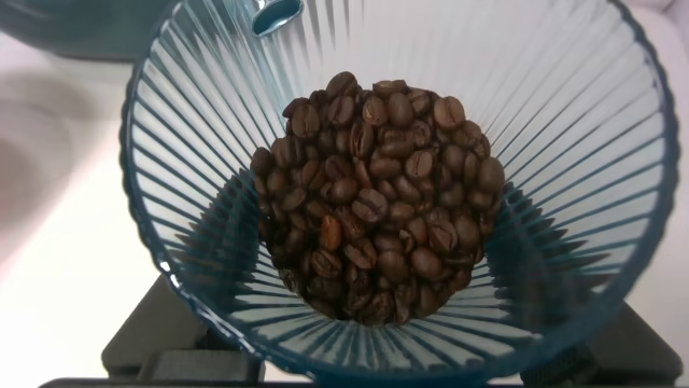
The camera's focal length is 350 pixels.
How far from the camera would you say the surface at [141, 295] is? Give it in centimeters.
19.8
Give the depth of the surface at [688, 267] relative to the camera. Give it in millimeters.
223
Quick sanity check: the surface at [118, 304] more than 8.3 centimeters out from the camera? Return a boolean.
true
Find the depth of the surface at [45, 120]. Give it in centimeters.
25.3
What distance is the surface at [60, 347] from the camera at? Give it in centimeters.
18.4
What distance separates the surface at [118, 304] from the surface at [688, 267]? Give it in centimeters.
35.1
